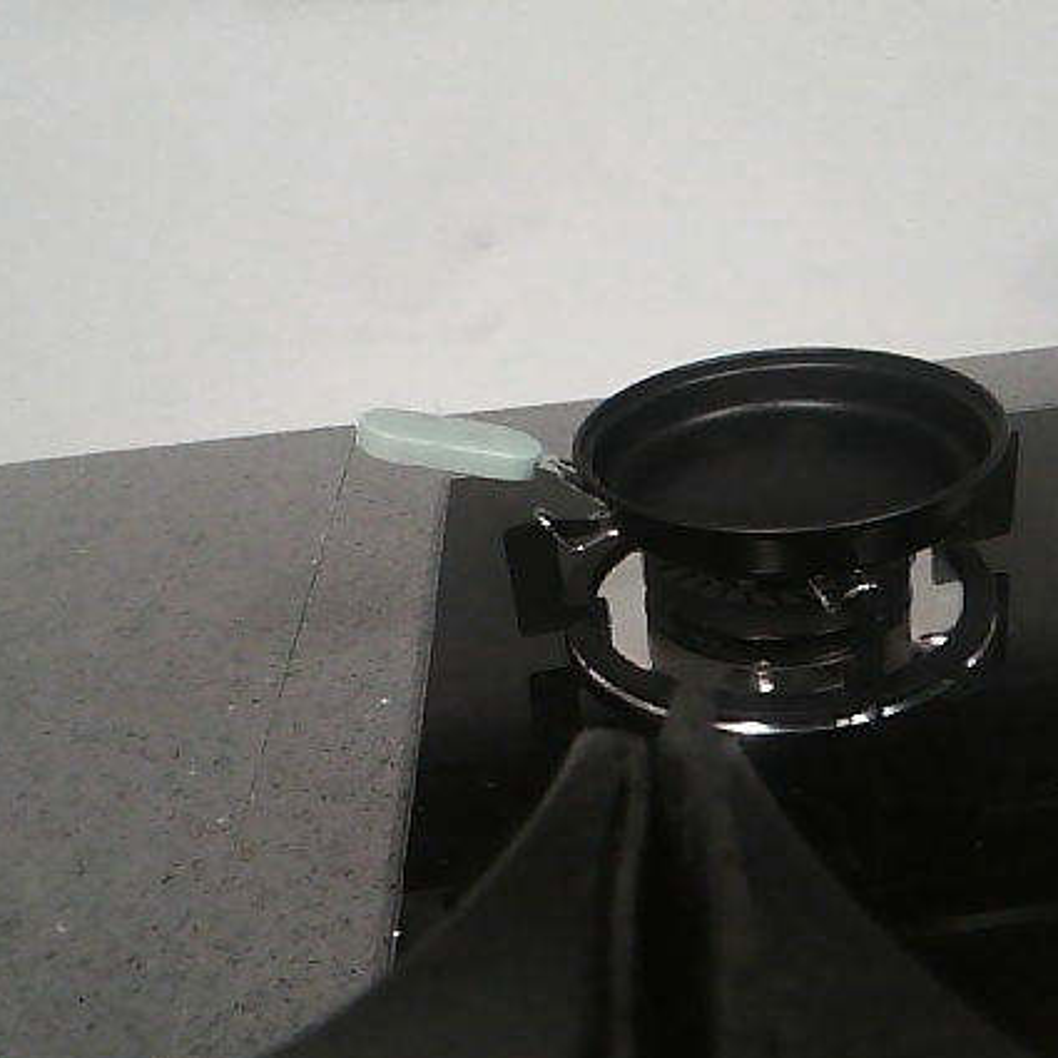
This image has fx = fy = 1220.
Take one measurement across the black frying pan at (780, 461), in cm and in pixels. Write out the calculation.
Real span ≈ 21.7 cm
Edge pixels: (399, 461), (1011, 461)
Span in the image = 1011 - 399 = 612 px
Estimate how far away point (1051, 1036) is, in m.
0.325
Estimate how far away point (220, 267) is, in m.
0.686
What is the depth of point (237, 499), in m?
0.665
